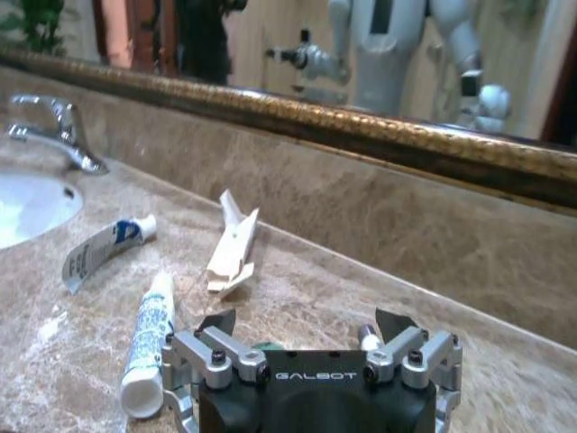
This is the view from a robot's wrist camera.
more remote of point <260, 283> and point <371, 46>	Point <371, 46>
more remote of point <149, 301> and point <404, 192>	Point <404, 192>
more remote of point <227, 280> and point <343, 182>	Point <343, 182>
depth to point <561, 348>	36 cm
